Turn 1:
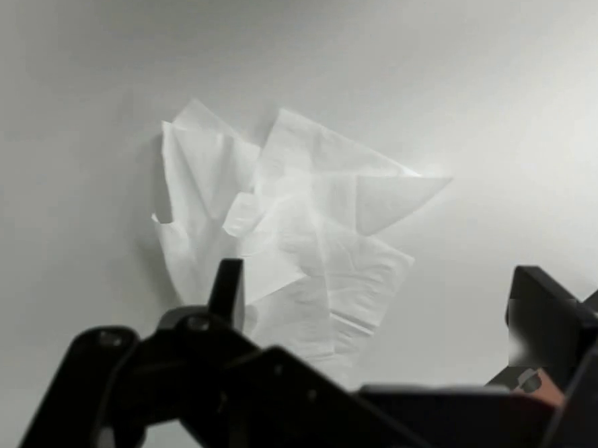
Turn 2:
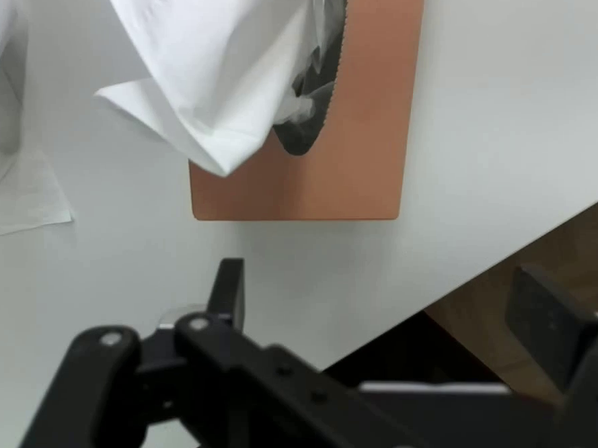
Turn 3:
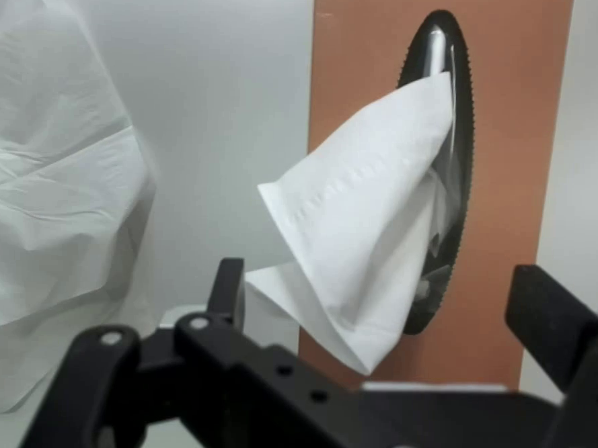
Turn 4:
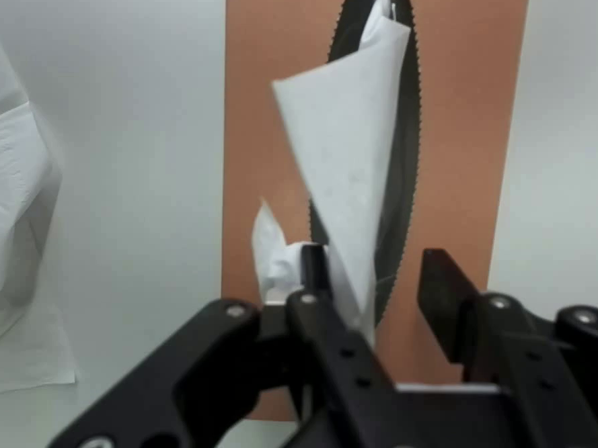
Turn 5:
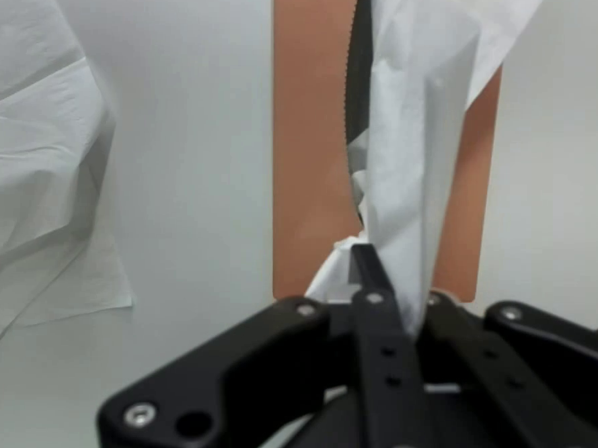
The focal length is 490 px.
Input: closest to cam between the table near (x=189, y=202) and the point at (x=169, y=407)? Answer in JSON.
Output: {"answer": "point at (x=169, y=407)"}
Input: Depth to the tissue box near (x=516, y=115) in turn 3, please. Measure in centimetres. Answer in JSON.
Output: {"answer_cm": 23.2}
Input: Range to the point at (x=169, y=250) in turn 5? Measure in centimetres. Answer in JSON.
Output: {"answer_cm": 40.1}
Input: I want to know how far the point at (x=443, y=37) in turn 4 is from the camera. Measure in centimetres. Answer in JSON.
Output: {"answer_cm": 19.0}
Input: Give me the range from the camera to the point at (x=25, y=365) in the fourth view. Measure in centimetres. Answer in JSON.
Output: {"answer_cm": 35.5}
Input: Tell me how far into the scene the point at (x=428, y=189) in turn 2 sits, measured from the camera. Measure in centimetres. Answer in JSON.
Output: {"answer_cm": 40.8}
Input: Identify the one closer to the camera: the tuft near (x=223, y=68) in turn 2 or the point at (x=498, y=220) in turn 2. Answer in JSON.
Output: {"answer": "tuft near (x=223, y=68) in turn 2"}
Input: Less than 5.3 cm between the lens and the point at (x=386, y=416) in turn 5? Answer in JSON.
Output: {"answer": false}
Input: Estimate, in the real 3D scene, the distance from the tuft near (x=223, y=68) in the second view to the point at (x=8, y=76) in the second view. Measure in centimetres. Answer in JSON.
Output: {"answer_cm": 26.9}
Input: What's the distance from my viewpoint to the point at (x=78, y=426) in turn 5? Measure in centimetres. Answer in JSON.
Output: {"answer_cm": 44.4}
